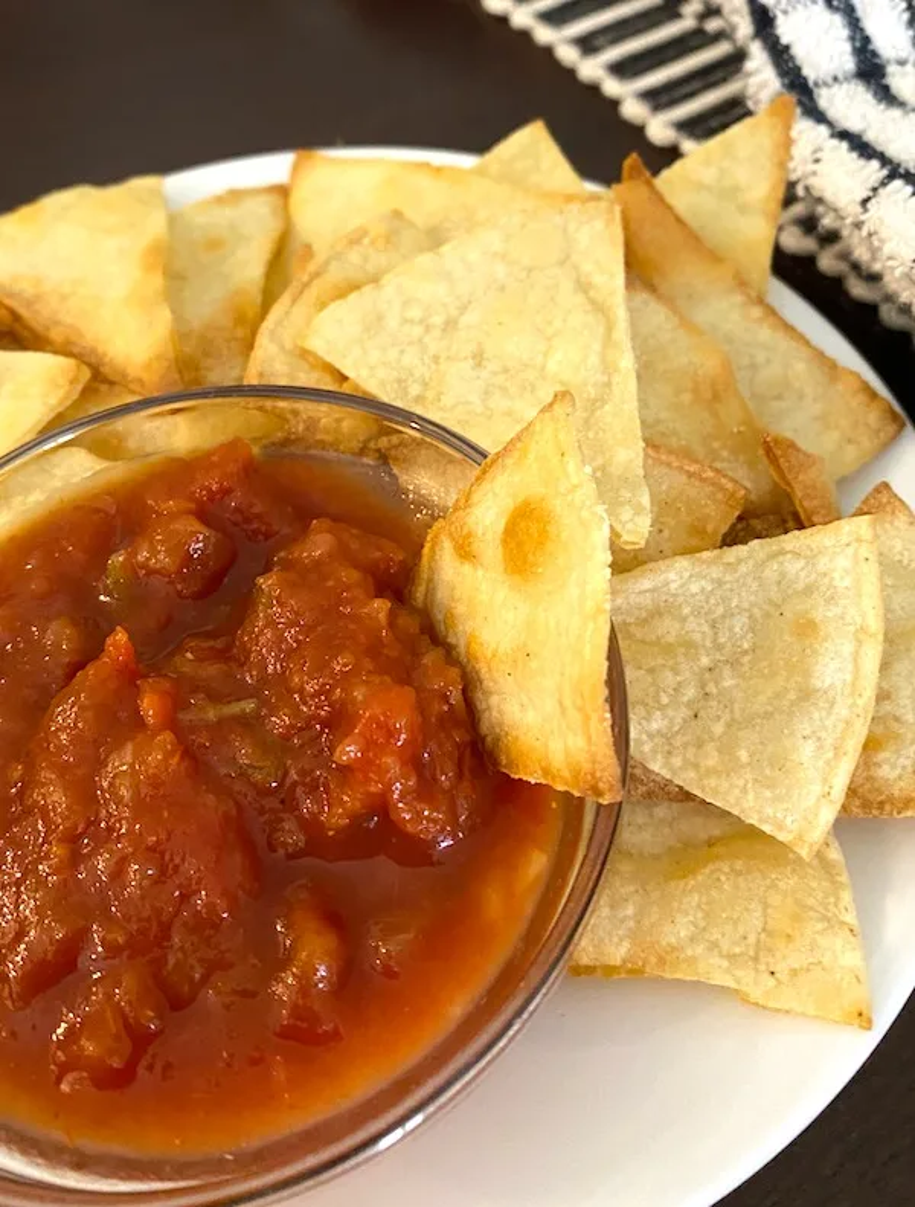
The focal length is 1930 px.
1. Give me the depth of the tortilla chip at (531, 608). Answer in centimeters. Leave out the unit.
29.9
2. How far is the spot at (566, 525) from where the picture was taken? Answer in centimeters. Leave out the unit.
29.0
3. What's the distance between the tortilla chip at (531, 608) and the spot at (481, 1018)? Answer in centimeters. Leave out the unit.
6.3
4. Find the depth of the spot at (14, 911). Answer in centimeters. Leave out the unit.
29.1
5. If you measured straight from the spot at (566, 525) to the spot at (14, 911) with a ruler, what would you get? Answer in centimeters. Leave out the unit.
10.2
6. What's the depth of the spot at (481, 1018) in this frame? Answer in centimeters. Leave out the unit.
29.3
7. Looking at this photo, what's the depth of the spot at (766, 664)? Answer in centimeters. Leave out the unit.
32.1
